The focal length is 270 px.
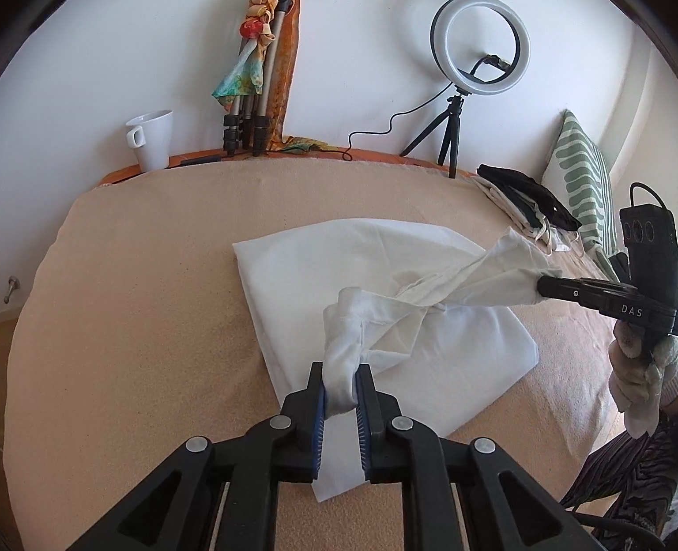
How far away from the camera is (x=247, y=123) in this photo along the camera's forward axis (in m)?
0.389

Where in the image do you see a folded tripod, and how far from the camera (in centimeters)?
[260,133], 39.9 centimeters

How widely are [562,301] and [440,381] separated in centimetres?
30.8

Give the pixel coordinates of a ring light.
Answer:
(481, 42)

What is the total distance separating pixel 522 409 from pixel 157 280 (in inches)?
13.41

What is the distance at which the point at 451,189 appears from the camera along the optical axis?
0.484m

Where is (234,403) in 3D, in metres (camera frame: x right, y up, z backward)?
(-0.066, -0.079, -0.147)

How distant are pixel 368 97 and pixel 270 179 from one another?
0.300 m

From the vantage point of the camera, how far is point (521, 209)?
1.464 ft

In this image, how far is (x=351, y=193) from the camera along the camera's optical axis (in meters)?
0.366

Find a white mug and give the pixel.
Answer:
(150, 139)

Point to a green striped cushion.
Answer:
[585,179]

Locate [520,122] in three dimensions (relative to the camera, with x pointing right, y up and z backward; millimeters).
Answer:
(553, 484, -597)

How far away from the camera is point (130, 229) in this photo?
237 millimetres

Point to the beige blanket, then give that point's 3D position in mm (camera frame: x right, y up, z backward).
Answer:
[135,302], at (-169, -19, -178)

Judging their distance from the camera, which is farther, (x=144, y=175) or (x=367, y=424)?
(x=144, y=175)

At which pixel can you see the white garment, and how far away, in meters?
(378,276), 0.217 meters

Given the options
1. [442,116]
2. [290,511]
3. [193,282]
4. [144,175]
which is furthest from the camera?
[442,116]

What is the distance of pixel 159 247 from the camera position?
8.88 inches

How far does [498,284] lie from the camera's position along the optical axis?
205 millimetres

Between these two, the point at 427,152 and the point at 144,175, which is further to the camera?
the point at 427,152

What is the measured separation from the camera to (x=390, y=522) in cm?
10.9

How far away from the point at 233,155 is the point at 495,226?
1.553 ft
